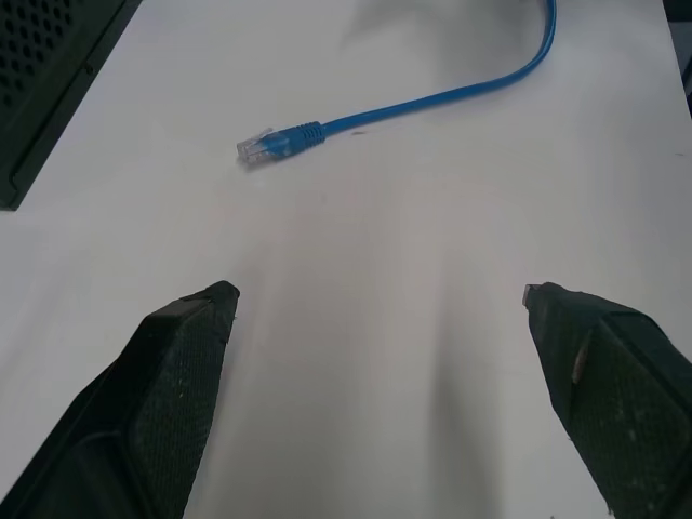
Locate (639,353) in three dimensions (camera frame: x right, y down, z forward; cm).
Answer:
(4.5, 1.4, 6.4)

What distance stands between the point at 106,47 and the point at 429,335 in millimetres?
224

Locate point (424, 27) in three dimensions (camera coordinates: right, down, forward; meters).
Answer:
(0.046, -0.137, 0.247)

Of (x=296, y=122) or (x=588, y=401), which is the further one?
(x=296, y=122)

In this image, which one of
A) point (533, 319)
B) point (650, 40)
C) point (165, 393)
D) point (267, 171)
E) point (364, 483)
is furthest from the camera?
point (650, 40)

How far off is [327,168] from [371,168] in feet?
0.065

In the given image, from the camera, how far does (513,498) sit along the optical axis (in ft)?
0.401

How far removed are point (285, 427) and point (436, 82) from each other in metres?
0.183

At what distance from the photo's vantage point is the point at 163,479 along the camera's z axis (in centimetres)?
6.4

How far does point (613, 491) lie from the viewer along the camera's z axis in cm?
6.9

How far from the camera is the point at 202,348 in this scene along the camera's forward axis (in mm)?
80

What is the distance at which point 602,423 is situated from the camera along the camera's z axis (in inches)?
2.79

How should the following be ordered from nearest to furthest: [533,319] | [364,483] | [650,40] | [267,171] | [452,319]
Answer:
1. [533,319]
2. [364,483]
3. [452,319]
4. [267,171]
5. [650,40]

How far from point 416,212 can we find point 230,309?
4.17 inches

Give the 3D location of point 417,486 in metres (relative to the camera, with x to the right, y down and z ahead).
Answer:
(0.021, 0.066, 0.125)

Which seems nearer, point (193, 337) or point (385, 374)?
point (193, 337)

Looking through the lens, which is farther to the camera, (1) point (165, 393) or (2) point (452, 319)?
(2) point (452, 319)

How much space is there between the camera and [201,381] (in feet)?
0.258

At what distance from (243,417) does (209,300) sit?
2.36 inches

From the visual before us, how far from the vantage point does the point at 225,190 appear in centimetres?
18.1

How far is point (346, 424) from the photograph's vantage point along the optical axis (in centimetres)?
13.4

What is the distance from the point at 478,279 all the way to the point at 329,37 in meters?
0.164

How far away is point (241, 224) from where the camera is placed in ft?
0.566
